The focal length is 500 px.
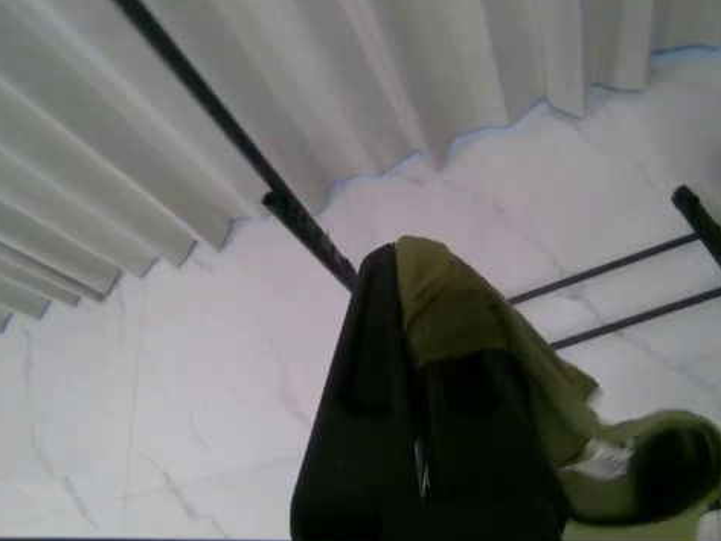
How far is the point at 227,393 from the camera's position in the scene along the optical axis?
1.445 metres

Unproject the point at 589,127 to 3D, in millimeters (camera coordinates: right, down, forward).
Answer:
(650, -408, 1403)

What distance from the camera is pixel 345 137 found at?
1.473 metres

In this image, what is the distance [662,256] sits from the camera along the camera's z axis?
115.9 centimetres

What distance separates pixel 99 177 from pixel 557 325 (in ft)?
4.277

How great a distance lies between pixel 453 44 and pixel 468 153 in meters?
0.345

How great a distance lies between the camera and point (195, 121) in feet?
4.291

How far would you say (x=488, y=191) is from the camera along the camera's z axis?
1.429m

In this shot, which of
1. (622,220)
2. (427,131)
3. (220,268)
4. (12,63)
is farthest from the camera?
(220,268)

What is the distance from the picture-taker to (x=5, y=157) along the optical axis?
4.212 ft

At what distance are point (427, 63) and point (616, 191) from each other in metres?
0.594

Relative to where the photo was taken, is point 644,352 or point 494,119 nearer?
point 644,352

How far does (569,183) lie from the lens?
4.403ft

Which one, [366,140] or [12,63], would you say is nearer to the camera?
[12,63]

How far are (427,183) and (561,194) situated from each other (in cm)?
39.0

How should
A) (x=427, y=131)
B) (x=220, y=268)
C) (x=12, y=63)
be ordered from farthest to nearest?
(x=220, y=268)
(x=427, y=131)
(x=12, y=63)

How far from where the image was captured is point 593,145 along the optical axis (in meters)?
1.368

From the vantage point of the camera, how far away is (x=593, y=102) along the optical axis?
1433 millimetres

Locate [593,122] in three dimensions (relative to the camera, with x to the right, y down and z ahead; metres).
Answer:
(0.663, -0.420, 1.402)

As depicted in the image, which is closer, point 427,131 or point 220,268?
point 427,131

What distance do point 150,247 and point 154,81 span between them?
2.087 ft

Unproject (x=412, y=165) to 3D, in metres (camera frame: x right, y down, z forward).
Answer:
(0.166, -0.334, 1.574)

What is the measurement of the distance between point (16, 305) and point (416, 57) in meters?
1.702
